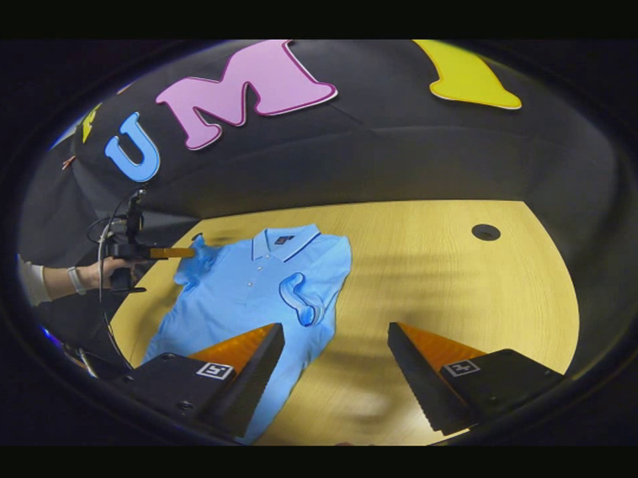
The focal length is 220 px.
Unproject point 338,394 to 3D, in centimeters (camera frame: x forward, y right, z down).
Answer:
(19.9, 2.1, 22.3)

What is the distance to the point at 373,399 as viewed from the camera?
0.18 metres

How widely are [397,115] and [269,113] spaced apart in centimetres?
24.3

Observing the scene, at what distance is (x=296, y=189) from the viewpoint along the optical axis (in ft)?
1.82

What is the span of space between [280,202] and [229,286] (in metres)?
0.32

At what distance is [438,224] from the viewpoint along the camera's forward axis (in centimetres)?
39.0

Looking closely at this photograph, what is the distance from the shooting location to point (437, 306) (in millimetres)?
255

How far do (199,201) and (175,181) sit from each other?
0.13 m

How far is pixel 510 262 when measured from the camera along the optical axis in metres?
0.25

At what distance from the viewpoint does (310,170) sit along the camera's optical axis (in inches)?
18.83

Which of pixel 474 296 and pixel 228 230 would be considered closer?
pixel 474 296

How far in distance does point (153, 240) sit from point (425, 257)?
1.06 m

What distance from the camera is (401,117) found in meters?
0.31

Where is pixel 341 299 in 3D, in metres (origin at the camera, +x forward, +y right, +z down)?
(0.323, 0.036, 0.110)

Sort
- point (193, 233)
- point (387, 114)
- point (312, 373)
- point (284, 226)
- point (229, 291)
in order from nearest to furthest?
point (312, 373), point (387, 114), point (229, 291), point (284, 226), point (193, 233)

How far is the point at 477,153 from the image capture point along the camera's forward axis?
0.31 meters

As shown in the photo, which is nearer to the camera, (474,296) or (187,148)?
(474,296)

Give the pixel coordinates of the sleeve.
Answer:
(197, 255)
